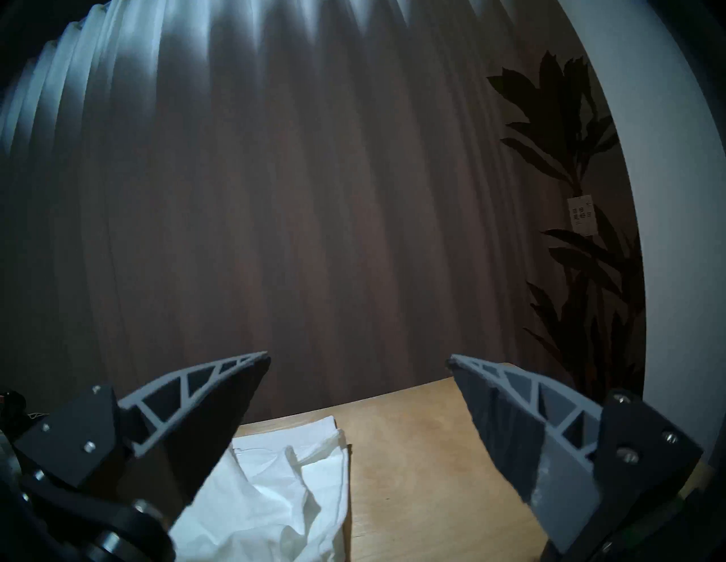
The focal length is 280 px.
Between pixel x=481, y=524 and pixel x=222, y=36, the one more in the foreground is pixel x=481, y=524.
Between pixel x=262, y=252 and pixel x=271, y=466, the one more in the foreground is pixel x=271, y=466.
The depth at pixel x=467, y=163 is 39.1 in.
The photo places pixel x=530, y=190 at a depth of 40.3 in.
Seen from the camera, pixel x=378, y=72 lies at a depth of 38.1 in.
